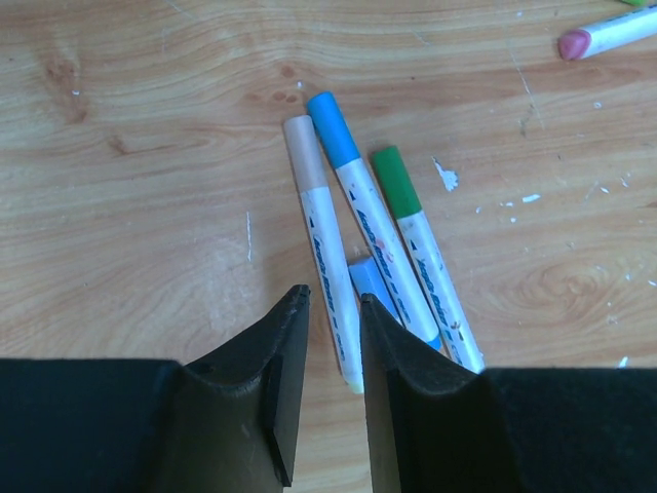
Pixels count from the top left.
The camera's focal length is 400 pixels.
longest dimension the blue cap at pixel x=331, y=118
Answer in cm. Round it. Digits only. 3
Longest side of the beige-capped pen — how long? Answer in cm. Round it. Digits only. 12
Kindly provide the distance between the beige cap at pixel x=301, y=146 and the green cap at pixel x=394, y=180. Answer in cm. Round it. Digits only. 4
So how far away from us is the beige-capped pen in this picture? Answer in cm. Round it. Digits only. 17
